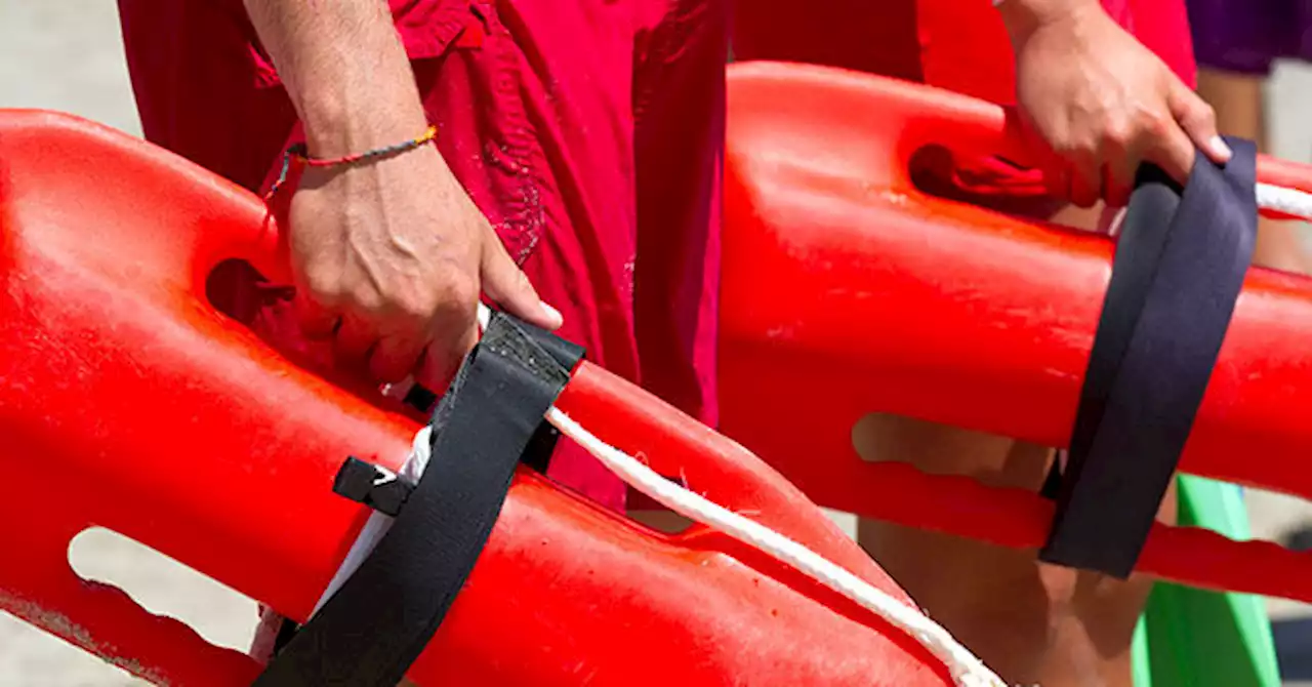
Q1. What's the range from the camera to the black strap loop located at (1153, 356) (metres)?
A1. 1.495 m.

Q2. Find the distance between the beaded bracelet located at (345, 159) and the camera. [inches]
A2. 50.9 in.

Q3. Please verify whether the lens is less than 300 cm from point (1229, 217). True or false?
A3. True.

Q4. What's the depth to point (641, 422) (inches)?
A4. 54.5 in.

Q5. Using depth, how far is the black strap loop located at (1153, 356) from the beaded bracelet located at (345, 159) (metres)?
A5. 0.483 m.

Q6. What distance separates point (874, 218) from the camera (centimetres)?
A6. 155.8 cm.

